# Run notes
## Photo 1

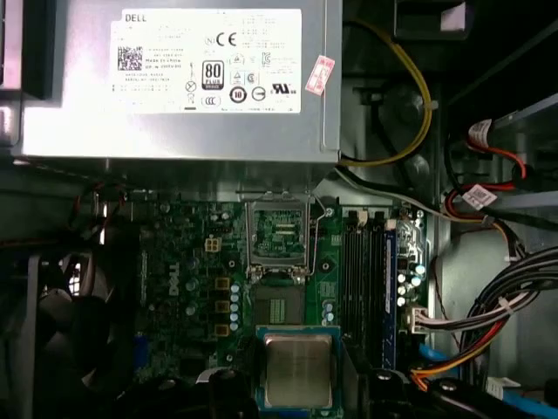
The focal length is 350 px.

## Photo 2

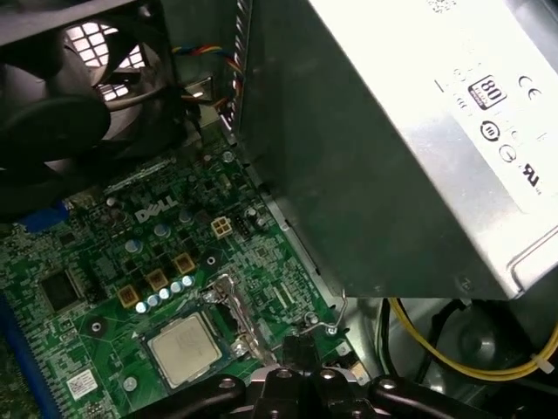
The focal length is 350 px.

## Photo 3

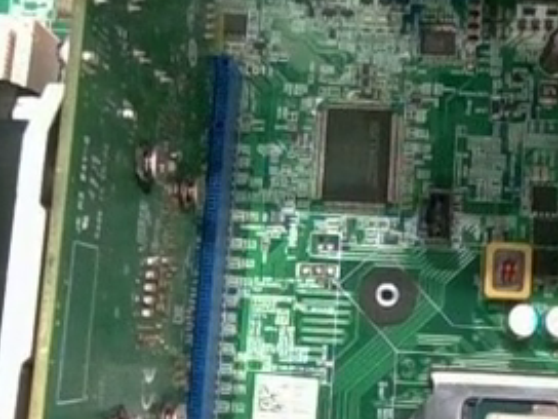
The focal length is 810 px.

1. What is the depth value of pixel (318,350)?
About 167 millimeters from the camera.
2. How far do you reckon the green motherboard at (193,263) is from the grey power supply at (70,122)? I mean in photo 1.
The distance is about 159 millimeters.
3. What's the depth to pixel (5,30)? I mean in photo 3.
Pixel (5,30) sits about 175 millimeters away.
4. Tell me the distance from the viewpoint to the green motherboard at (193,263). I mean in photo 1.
Roughly 276 millimeters from the viewpoint.
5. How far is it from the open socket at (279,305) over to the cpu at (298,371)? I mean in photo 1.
Somewhere around 126 millimeters.
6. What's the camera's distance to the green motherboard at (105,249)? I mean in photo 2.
Roughly 210 millimeters from the viewpoint.
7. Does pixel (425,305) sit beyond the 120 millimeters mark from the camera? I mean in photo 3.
yep
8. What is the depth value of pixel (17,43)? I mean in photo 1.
129 millimeters from the camera.
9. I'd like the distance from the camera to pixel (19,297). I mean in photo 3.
104 millimeters.
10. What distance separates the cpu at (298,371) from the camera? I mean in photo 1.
It's about 148 millimeters away.
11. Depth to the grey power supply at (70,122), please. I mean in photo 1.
Its depth is about 138 millimeters.
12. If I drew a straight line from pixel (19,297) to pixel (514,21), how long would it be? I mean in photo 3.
Estimated: 118 millimeters.
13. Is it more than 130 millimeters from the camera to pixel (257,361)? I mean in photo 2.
yep
